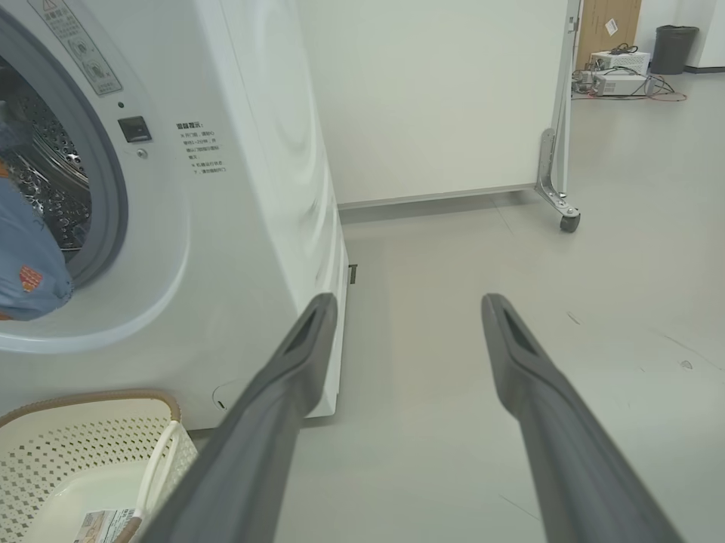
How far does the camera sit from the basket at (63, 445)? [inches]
approximately 21.9 in
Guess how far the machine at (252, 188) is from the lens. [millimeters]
approximately 355 mm
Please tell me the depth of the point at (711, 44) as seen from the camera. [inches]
approximately 74.3 in
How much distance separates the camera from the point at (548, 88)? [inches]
approximately 35.6 in
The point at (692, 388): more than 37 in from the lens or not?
no
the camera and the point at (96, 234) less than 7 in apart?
no
